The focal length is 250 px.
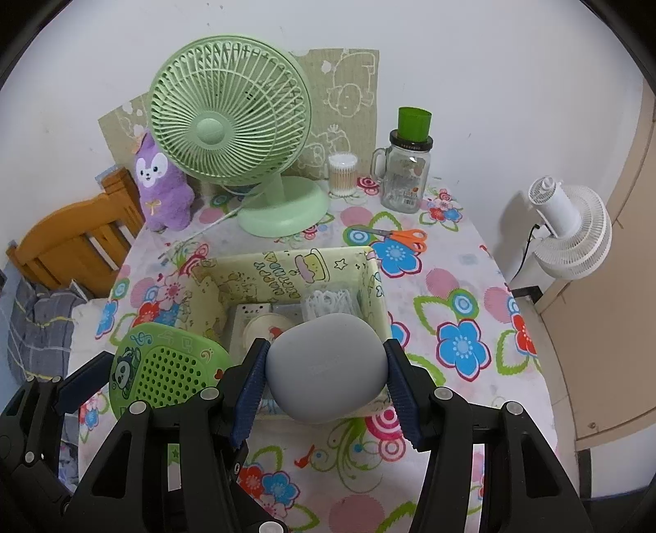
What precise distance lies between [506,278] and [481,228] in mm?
181

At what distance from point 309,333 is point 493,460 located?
9.2 cm

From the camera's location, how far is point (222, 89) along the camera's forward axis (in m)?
0.19

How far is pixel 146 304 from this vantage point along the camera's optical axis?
1.149 ft

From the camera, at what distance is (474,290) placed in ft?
1.10

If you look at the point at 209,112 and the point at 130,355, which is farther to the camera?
the point at 209,112

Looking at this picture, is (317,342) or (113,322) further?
(113,322)

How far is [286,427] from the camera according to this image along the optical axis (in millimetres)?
242

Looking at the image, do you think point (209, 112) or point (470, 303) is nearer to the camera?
point (209, 112)

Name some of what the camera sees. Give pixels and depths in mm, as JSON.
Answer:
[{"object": "grey pebble-shaped case", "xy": [328, 365], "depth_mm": 104}, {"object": "box", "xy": [371, 287], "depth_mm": 238}]

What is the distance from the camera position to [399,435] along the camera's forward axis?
0.23m

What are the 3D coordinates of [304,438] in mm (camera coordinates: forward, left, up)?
(234, 23, -171)

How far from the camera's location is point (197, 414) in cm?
6.5

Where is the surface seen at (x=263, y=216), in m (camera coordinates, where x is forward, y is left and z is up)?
(0.426, 0.111, 0.113)

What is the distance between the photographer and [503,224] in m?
0.68

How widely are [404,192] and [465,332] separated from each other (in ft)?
0.82

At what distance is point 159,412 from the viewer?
0.216 feet

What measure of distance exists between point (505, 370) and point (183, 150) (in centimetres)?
50.7
